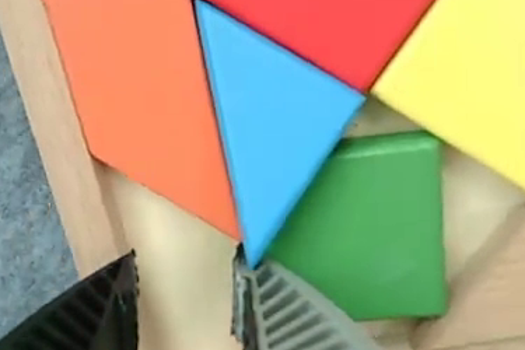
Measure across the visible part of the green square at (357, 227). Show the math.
True size ~ 2.9 cm
Endpoints: (280, 231), (441, 223)
Size in the image = sqrt((441 - 280)**2 + (231 - 223)**2) = 161 px
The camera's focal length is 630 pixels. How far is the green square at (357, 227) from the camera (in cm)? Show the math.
Distance from the camera = focal length * true size / size in the image = 630 * 2.9 / 161 = 11.3 cm
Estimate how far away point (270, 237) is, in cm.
11.4
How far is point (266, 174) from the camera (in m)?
0.11
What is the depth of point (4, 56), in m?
0.13
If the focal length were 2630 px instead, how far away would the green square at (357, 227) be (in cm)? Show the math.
Distance from the camera = focal length * true size / size in the image = 2630 * 2.9 / 161 = 47.4 cm
